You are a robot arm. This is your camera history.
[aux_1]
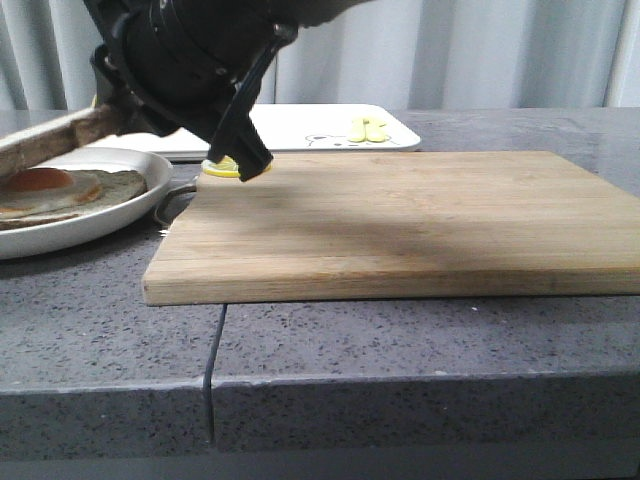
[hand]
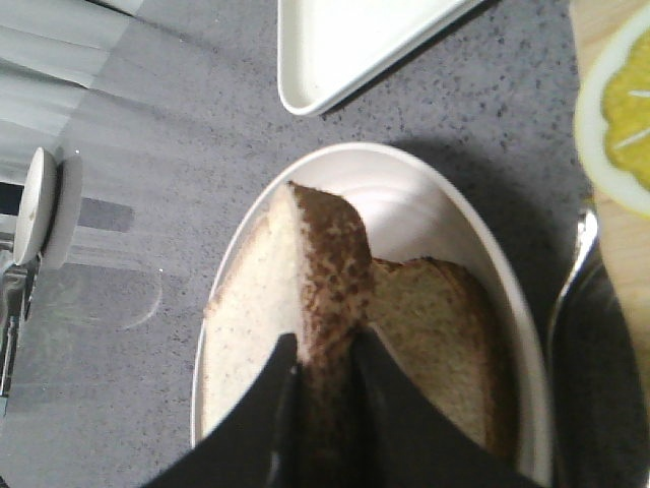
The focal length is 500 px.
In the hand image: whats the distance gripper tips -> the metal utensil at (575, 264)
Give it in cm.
Estimated at 7.3 centimeters.
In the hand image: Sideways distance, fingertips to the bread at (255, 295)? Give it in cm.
Roughly 2.3 centimeters to the left for the bread at (255, 295).
